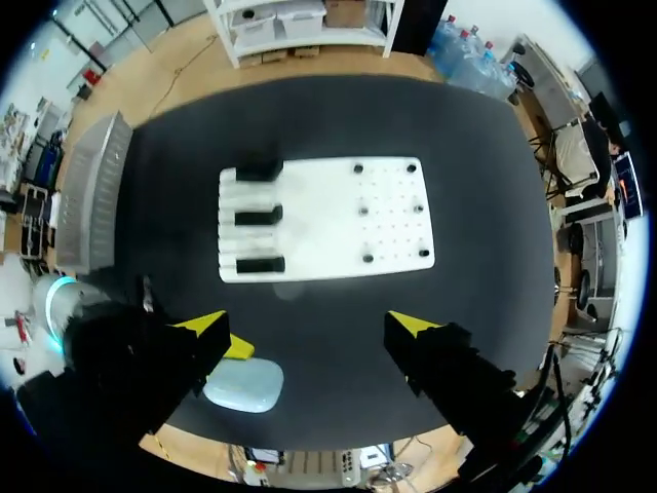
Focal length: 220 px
Query: Tell me how wide the board is. I need it in cm. Format: JSON
Result: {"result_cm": 16.4}
